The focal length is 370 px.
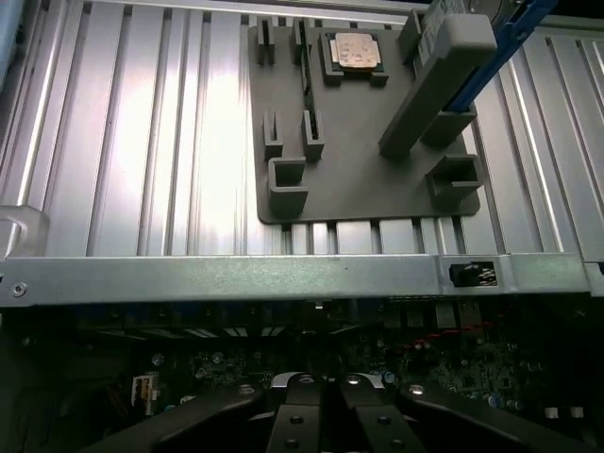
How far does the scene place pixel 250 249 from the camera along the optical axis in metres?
0.318

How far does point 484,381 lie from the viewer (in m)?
0.282

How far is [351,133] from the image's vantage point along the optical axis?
1.183 ft

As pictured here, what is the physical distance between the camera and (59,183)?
12.52 inches

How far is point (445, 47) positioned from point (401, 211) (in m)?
0.145

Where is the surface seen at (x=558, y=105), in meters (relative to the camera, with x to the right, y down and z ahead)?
(0.292, -0.143, 0.417)

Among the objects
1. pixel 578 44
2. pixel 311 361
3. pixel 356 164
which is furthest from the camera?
pixel 578 44

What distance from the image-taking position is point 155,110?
1.169 feet

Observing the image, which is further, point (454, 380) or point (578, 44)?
point (578, 44)

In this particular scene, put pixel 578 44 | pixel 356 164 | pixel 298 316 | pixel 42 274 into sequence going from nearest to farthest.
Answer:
pixel 42 274, pixel 298 316, pixel 356 164, pixel 578 44

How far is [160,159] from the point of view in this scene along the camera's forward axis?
0.338 meters

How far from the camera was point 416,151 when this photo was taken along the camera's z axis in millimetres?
364

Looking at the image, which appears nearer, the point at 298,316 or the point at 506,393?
the point at 298,316

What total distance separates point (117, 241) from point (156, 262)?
20.0 cm

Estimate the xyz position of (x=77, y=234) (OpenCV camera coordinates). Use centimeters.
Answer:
(-18.4, 0.3, 30.4)

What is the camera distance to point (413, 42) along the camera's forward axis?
383 mm

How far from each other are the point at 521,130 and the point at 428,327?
0.853 ft

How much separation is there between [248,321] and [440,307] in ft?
0.518

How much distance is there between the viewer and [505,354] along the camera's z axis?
0.291 metres

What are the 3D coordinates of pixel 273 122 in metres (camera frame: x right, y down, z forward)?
(-0.026, -0.104, 0.353)

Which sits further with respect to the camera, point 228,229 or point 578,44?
point 578,44

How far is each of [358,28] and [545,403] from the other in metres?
0.398

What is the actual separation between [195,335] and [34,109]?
0.905 ft
